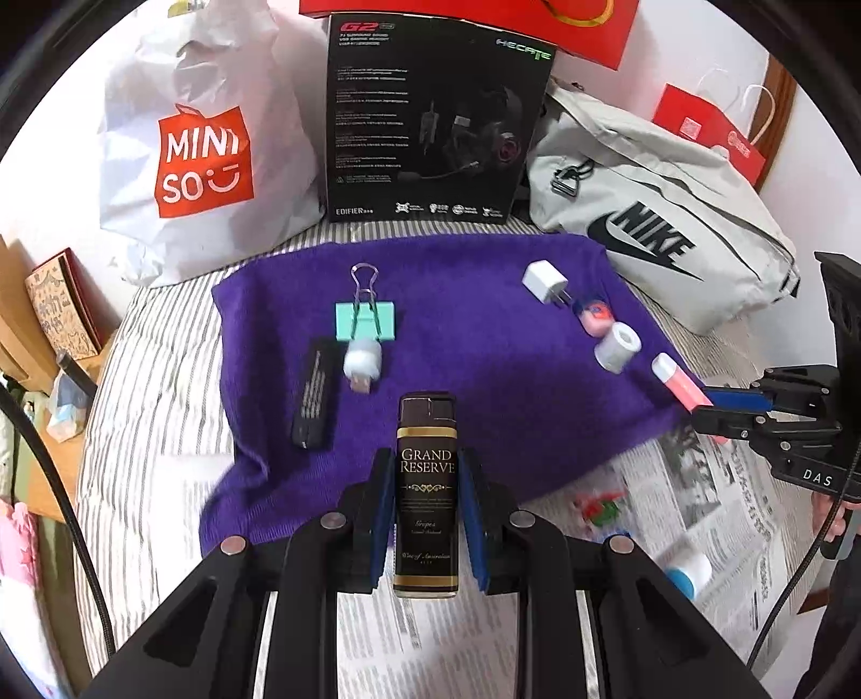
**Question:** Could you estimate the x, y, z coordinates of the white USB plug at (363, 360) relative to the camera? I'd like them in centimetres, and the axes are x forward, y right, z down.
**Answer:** (20.1, -3.8, -0.8)

